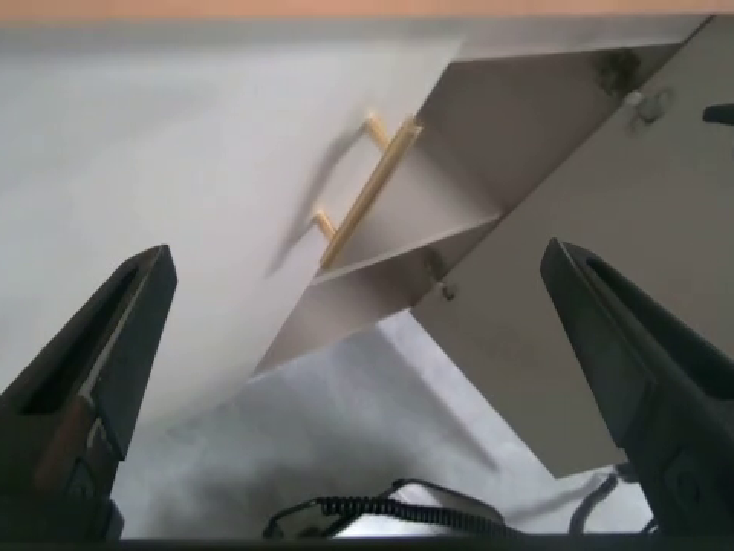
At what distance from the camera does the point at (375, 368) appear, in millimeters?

1017 millimeters.

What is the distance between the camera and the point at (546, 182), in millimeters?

708 millimeters.

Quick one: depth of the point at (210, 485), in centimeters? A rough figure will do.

78 centimeters.

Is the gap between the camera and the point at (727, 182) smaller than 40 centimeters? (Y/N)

N.

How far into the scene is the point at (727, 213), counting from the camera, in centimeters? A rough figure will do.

58 centimeters.

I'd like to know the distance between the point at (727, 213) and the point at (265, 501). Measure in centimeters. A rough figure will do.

75 centimeters.

